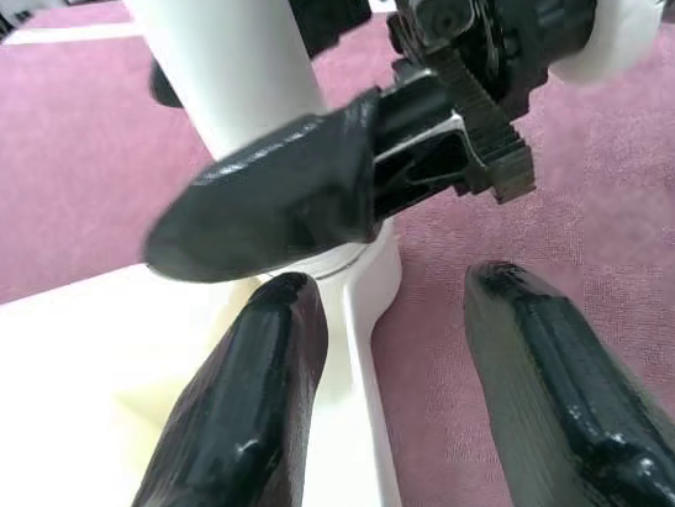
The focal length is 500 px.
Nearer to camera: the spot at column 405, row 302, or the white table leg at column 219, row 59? The white table leg at column 219, row 59.
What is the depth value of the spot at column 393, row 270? 8.8 inches.
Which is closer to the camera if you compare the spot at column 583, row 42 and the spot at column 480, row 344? The spot at column 480, row 344.
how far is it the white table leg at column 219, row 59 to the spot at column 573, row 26 3.5 inches.
